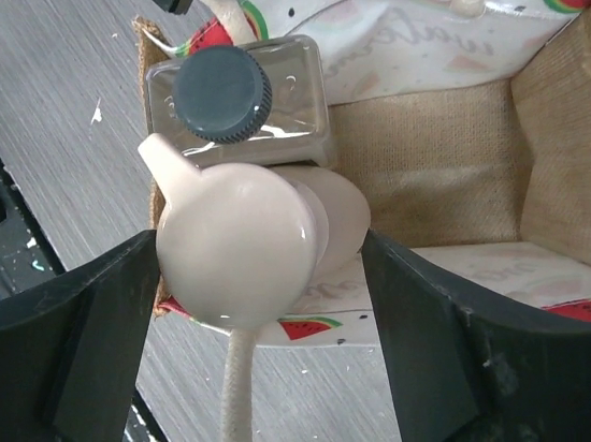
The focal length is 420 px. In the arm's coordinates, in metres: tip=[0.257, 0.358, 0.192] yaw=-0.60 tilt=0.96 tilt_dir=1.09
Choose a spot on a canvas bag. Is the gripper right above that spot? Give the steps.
Canvas bag: pixel (474, 136)
Where the gripper would land: (260, 239)
Offset right in the picture: about 0.122 m
Offset up in the picture: about 0.066 m
Picture right, in the arm's axes = (cos(yaw), sin(yaw)) = (cos(-0.60), sin(-0.60)) = (0.825, -0.565)
Picture up, in the arm's axes = (-sin(yaw), cos(yaw)) = (0.565, 0.825)
Move = offset right * picture right + offset up * picture up = 0.122 * (0.825, -0.565) + 0.066 * (0.565, 0.825) = (0.138, -0.014) m
New position = tip + move = (0.257, 0.358) + (0.138, -0.014) = (0.395, 0.344) m
Length of the move = sqrt(0.138^2 + (-0.014)^2) = 0.139 m
Lined up (within 0.02 m)? 0.139 >= 0.02, so no
